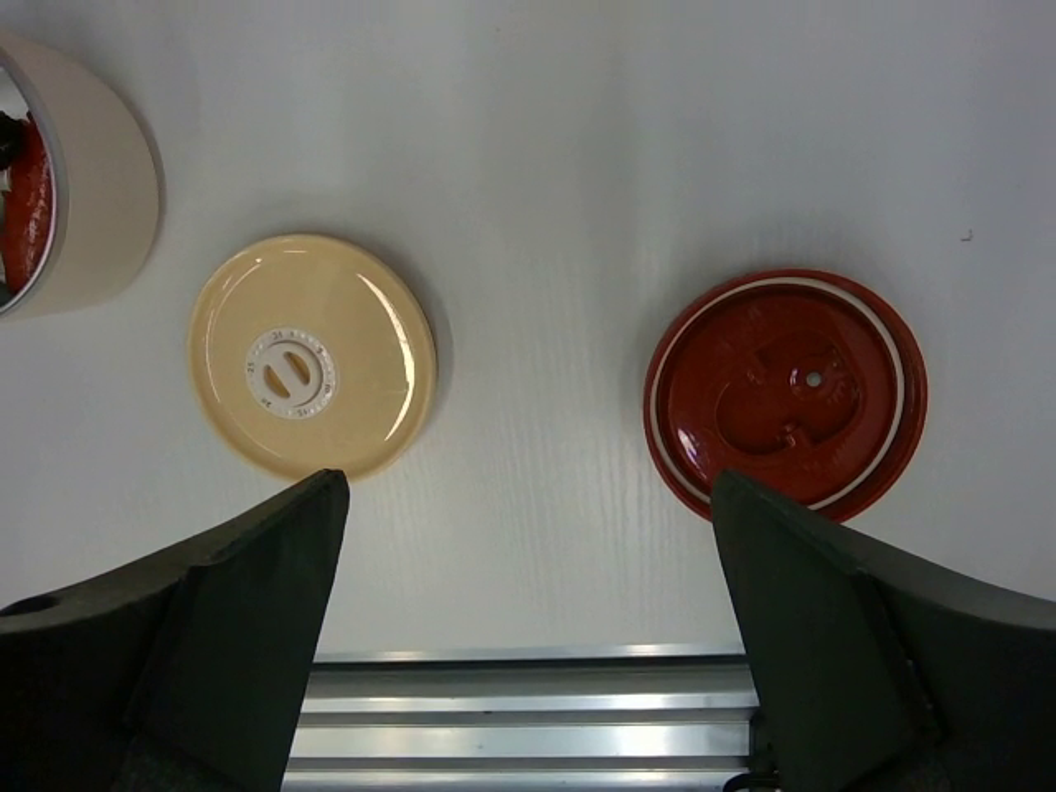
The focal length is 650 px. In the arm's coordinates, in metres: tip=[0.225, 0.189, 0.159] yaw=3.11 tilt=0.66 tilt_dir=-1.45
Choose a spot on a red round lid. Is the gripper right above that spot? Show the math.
Red round lid: at (786, 380)
Going straight down, the gripper lands at: (568, 376)
Error right in the picture ≈ 0.094 m
Error up in the picture ≈ 0.000 m
Picture right, in the arm's axes = (cos(yaw), sin(yaw)) = (cos(3.11), sin(3.11)) = (-1.000, 0.032)
Picture up, in the arm's axes = (-sin(yaw), cos(yaw)) = (-0.032, -1.000)
Move = error right · picture right + error up · picture up = 0.094 · (-1.000, 0.032) + 0.000 · (-0.032, -1.000) = (-0.094, 0.003) m
Target = tip + move = (0.225, 0.189) + (-0.094, 0.003) = (0.131, 0.192) m
Distance to move = √((-0.094)² + 0.003²) = 0.094 m
Lined up (within 0.02 m)? 0.094 ≥ 0.02, so no
